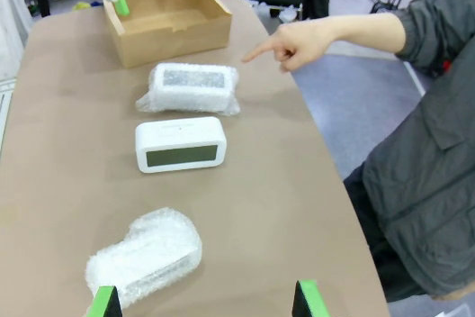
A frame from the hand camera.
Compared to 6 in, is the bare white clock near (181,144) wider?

no

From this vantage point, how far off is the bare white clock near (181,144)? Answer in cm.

around 47.0 cm

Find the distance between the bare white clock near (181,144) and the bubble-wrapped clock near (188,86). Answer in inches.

around 5.3 in

